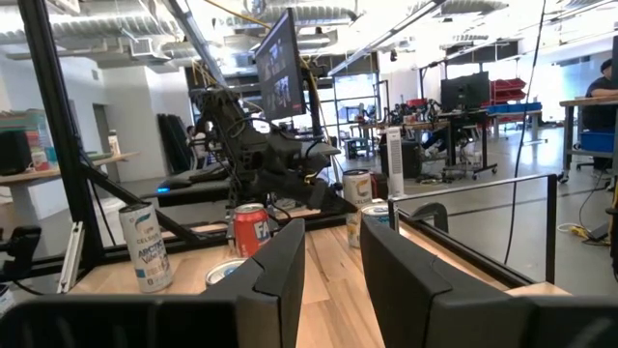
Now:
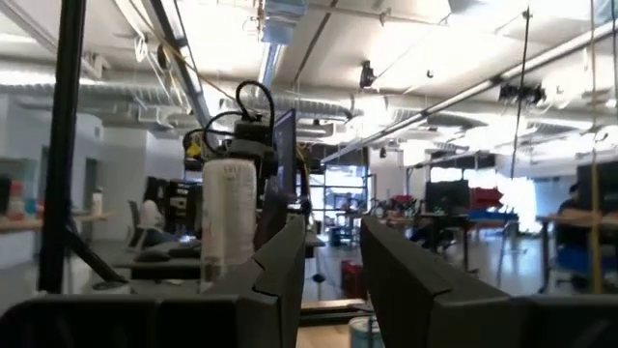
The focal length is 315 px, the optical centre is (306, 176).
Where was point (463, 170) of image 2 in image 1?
[480, 64]
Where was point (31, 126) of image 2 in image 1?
[25, 76]
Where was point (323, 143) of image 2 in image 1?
[329, 53]
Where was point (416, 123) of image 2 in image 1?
[429, 14]
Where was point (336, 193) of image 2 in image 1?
[348, 106]
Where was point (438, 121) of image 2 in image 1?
[454, 9]
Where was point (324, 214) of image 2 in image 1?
[338, 128]
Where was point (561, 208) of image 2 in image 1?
[590, 89]
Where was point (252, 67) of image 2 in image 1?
out of view
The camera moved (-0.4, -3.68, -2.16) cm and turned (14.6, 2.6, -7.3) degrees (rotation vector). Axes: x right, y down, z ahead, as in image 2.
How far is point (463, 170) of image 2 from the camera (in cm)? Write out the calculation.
In image 1: (480, 64)
Lens distortion: small
Corrected for the turn = (480, 64) rotated by (-14.6, -2.6, 7.3) degrees = (461, 170)
Disparity in x = 461 − 463 = -2 px, too small to triangulate
Depth by eye ≈ 537.8 cm
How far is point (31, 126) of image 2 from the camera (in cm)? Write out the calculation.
In image 1: (25, 76)
Lens distortion: small
Corrected for the turn = (25, 76) rotated by (-14.6, -2.6, 7.3) degrees = (26, 123)
Disparity in x = 26 − 31 = -5 px, too small to triangulate
Depth by eye ≈ 406.4 cm
